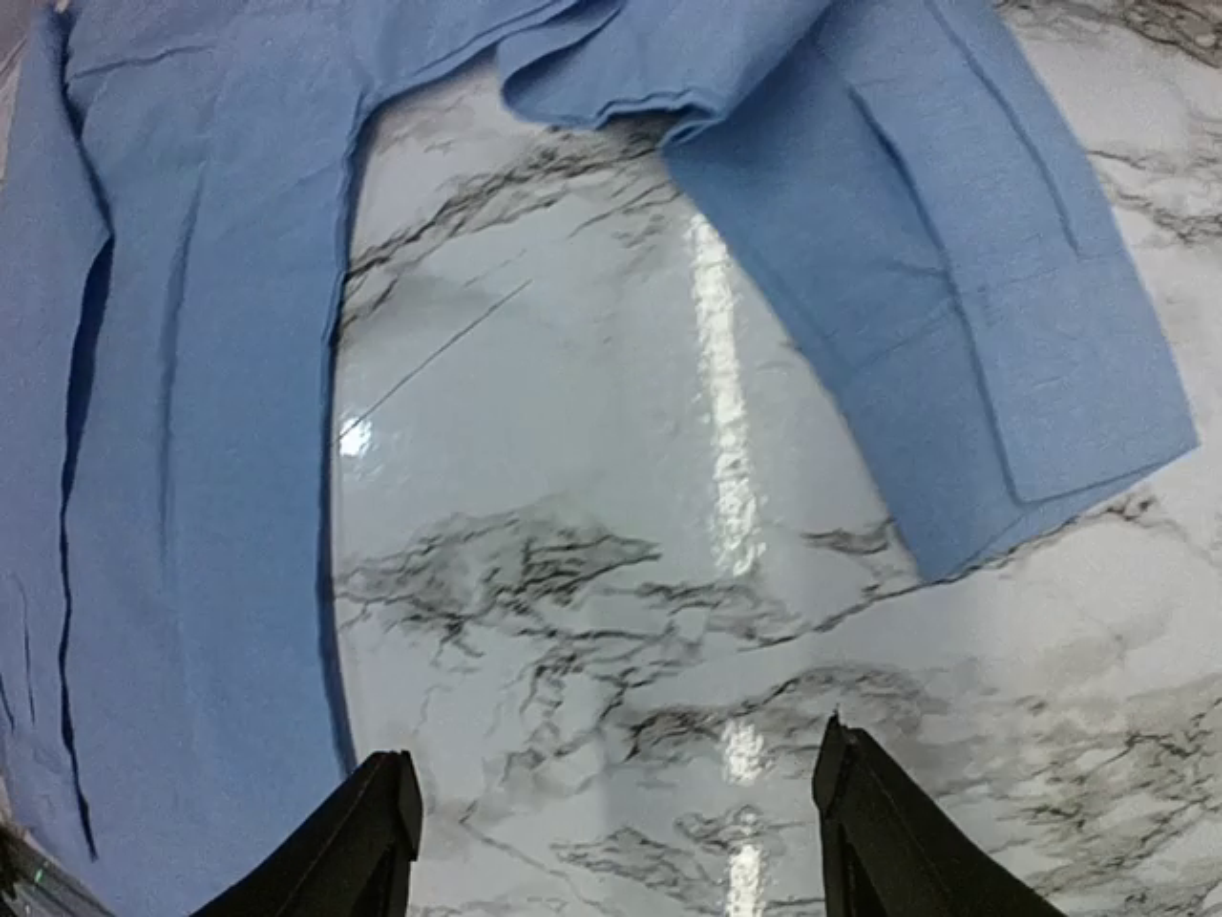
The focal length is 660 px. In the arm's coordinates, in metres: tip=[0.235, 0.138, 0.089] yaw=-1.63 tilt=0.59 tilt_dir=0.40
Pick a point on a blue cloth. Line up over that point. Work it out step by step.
Blue cloth: at (875, 151)
Going straight down, the gripper lands at: (685, 665)
Error right in the image ≈ 0.060 m
Error up in the image ≈ 0.140 m
Image right, in the arm's axes = (cos(yaw), sin(yaw)) = (cos(-1.63), sin(-1.63)) = (-0.059, -0.998)
Image up, in the arm's axes = (-sin(yaw), cos(yaw)) = (0.998, -0.059)
Move = error right × image right + error up × image up = 0.060 × (-0.059, -0.998) + 0.140 × (0.998, -0.059) = (0.136, -0.068) m
Target = tip + move = (0.235, 0.138) + (0.136, -0.068) = (0.371, 0.070) m
Length of the move = √(0.136² + (-0.068)²) = 0.152 m
Lined up before moving (within 0.02 m)? 0.152 ≥ 0.02, so no
